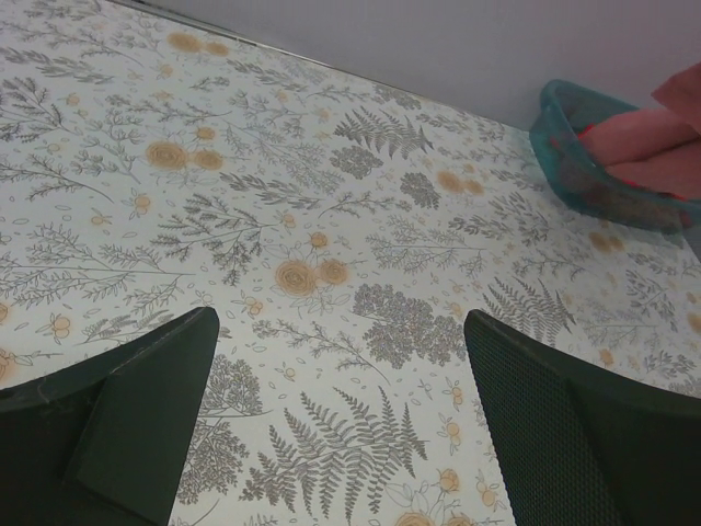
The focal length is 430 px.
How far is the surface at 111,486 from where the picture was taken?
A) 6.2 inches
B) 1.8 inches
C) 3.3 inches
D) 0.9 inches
C
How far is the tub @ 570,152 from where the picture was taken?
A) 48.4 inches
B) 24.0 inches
B
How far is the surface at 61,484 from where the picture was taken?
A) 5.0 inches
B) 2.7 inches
B
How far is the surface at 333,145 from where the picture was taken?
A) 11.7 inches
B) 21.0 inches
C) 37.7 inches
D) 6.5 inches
B
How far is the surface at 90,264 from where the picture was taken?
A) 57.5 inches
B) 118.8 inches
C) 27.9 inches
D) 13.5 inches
D
